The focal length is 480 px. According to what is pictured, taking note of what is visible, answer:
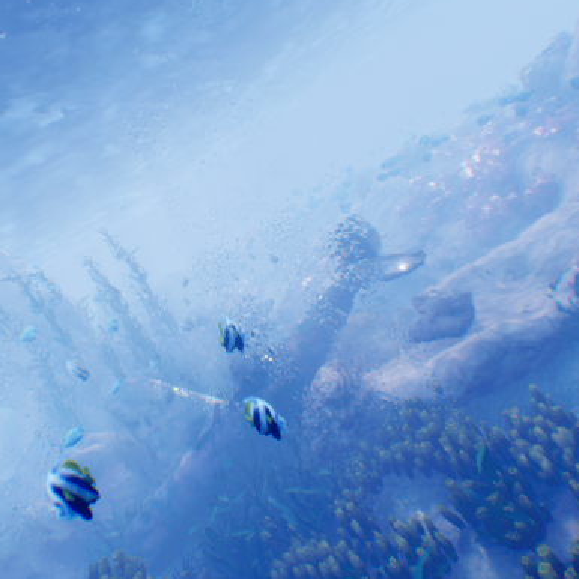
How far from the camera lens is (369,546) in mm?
7949

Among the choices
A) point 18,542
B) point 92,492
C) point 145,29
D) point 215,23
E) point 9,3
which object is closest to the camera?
point 92,492

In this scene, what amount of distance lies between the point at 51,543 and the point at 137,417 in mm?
3963

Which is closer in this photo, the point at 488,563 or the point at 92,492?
the point at 92,492

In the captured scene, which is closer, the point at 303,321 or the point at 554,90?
the point at 303,321

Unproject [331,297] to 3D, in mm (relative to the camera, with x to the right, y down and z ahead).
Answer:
(1088, 112, 14317)

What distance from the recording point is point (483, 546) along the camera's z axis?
7.39 m

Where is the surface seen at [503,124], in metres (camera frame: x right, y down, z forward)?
(10.23, -8.26, 24.45)

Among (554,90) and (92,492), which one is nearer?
(92,492)

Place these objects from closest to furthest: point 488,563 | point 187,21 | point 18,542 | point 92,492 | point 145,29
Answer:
point 92,492, point 488,563, point 18,542, point 145,29, point 187,21

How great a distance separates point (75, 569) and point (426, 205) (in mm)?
20792

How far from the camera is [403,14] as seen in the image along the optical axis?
152 feet

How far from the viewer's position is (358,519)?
8401mm

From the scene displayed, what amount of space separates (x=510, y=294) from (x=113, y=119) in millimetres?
19155

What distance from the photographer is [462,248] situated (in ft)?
68.7

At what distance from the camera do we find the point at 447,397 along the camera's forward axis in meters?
10.2

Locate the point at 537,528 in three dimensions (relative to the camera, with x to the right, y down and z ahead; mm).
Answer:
(2981, 2878, 7062)

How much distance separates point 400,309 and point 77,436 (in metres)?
8.83

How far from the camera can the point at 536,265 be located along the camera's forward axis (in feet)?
41.8

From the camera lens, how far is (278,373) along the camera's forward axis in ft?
42.1

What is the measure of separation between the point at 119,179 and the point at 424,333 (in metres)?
31.6

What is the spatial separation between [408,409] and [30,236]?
3571cm

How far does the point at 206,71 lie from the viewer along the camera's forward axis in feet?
80.1
